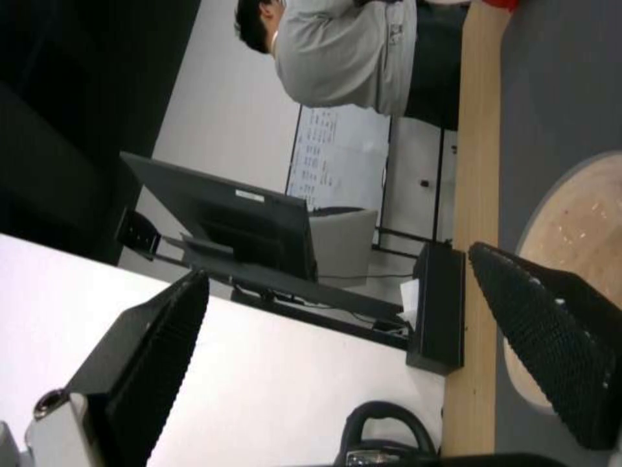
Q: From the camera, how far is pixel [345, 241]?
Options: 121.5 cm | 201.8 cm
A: 201.8 cm
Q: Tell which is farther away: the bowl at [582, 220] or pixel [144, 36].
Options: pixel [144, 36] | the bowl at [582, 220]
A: pixel [144, 36]
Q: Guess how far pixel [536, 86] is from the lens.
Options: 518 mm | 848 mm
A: 518 mm
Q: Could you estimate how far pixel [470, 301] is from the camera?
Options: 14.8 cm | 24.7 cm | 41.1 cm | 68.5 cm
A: 68.5 cm
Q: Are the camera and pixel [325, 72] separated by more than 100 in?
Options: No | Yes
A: No
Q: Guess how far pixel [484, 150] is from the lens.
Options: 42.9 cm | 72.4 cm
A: 72.4 cm
